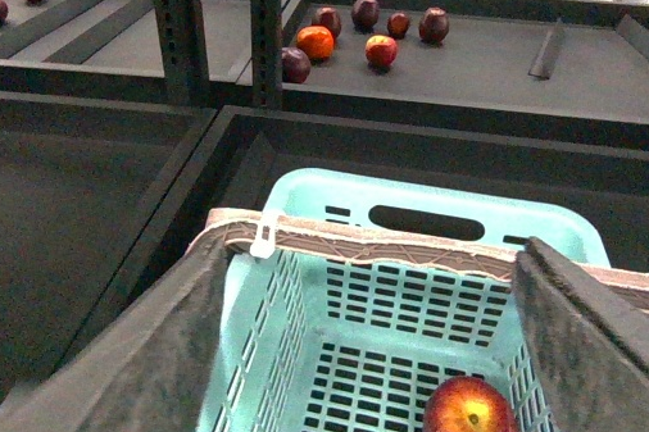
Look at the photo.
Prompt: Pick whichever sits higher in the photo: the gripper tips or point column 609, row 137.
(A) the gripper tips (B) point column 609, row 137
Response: (B)

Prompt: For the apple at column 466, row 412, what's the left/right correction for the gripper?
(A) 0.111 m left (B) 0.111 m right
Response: (B)

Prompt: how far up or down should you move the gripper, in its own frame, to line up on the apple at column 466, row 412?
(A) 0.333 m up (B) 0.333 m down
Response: (B)

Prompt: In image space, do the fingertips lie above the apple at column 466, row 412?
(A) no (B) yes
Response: (B)

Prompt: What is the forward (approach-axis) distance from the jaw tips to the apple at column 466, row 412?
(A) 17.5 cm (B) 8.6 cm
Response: (A)

